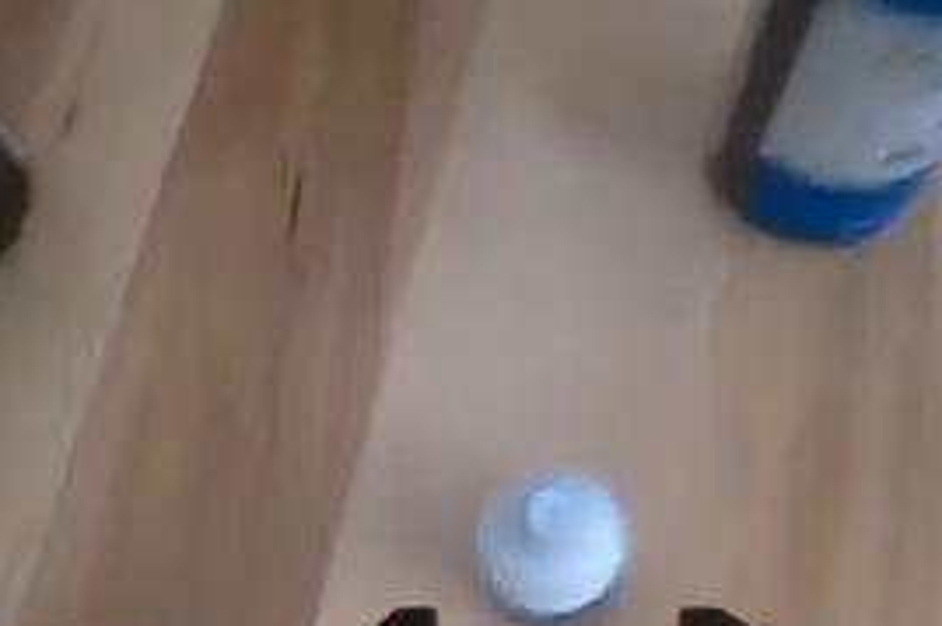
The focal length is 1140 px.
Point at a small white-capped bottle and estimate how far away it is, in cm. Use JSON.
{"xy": [551, 540], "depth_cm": 12.6}
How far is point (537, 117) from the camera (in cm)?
18.5
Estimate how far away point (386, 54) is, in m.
0.189
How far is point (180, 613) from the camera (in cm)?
16.8
